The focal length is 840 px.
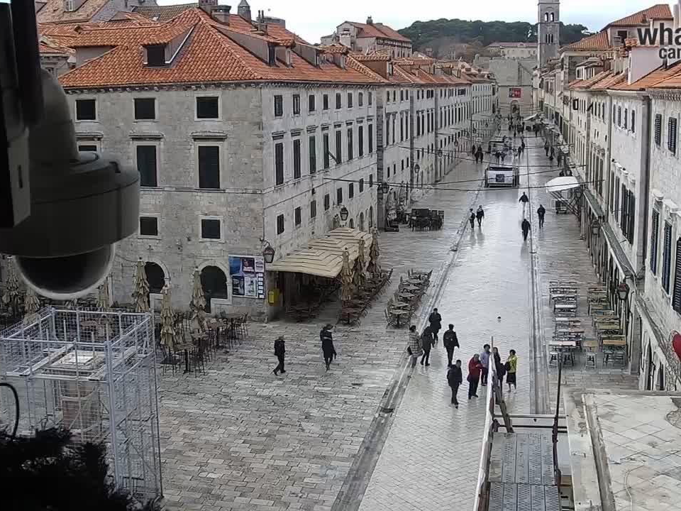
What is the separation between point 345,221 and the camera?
35223 mm

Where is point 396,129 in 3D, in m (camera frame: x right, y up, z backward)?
(3.29, 7.36, -49.38)

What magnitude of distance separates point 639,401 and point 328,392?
31.7ft

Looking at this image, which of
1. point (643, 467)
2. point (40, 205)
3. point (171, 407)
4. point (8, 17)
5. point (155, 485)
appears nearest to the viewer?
point (8, 17)

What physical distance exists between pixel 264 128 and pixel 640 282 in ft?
40.1

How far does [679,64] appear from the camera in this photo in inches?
842

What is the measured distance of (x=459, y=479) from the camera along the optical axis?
15.6m

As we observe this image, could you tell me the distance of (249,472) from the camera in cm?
1577

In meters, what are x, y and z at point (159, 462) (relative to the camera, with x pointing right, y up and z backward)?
(-3.13, -3.59, -14.51)

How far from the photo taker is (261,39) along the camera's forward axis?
29.0 metres

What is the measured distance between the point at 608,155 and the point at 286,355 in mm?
14030

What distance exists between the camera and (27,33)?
5.33ft

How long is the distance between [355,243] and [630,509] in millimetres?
21923

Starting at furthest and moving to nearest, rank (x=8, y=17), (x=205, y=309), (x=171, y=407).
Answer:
(x=205, y=309) → (x=171, y=407) → (x=8, y=17)

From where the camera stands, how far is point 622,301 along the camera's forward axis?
24378mm

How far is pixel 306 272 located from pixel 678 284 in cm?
1304

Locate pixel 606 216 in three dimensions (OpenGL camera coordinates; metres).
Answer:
(9.40, 1.40, -30.23)

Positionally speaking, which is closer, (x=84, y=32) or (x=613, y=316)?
(x=613, y=316)

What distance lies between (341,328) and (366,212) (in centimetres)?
1561

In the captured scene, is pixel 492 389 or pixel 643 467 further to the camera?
pixel 492 389

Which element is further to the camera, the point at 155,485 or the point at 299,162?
the point at 299,162

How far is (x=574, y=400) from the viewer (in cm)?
1220

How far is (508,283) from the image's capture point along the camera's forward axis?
32.1 metres
